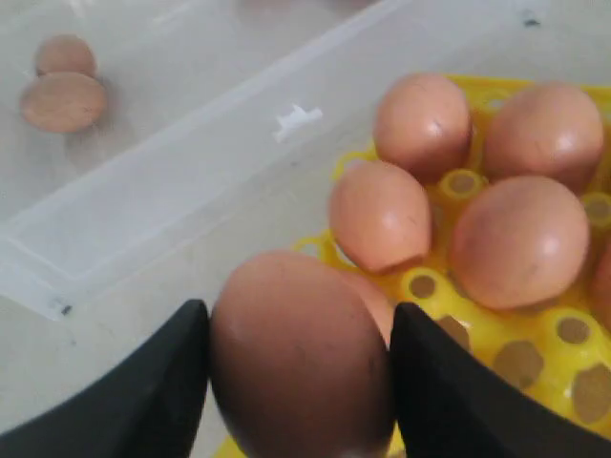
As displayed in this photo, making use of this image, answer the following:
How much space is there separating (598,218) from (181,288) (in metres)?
0.194

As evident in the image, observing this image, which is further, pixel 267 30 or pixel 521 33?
pixel 267 30

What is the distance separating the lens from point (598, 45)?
10.60 inches

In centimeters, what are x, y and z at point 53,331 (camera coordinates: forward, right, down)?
(25.8, -13.6, 6.6)

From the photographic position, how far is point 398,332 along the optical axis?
4.27 inches

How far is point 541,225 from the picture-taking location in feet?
0.477

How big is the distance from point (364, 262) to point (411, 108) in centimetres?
6.6

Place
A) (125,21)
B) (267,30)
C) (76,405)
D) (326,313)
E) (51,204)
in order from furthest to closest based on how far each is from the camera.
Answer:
1. (125,21)
2. (267,30)
3. (51,204)
4. (326,313)
5. (76,405)

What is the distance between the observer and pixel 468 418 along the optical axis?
0.071 meters

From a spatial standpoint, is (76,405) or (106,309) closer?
(76,405)

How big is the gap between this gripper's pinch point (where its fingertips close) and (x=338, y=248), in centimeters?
7.5

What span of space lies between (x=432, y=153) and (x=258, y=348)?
0.128 m

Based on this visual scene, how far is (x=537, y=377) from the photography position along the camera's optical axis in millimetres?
146

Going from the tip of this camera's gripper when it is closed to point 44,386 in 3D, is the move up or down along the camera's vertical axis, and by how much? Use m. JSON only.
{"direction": "down", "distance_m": 0.058}

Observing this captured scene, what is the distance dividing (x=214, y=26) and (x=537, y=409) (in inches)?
14.73

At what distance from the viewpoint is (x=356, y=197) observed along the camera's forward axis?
174 millimetres

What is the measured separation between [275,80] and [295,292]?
14.9 centimetres

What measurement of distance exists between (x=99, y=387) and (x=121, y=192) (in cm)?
16.5

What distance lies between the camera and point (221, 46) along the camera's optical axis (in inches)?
14.38

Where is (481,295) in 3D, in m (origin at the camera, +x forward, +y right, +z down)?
(0.160, 0.060, 0.029)

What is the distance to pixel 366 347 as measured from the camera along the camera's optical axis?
0.318 feet

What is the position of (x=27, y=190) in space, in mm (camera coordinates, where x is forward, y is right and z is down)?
(324, -189, -13)

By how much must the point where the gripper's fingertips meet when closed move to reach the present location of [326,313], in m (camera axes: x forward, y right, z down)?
(-0.023, 0.005, -0.010)

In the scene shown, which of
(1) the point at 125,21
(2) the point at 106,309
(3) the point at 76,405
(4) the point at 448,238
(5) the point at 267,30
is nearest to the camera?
(3) the point at 76,405

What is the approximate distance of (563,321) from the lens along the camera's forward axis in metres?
0.150

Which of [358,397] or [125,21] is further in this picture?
[125,21]

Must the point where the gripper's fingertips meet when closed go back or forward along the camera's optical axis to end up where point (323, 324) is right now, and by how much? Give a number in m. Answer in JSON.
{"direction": "back", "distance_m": 0.025}
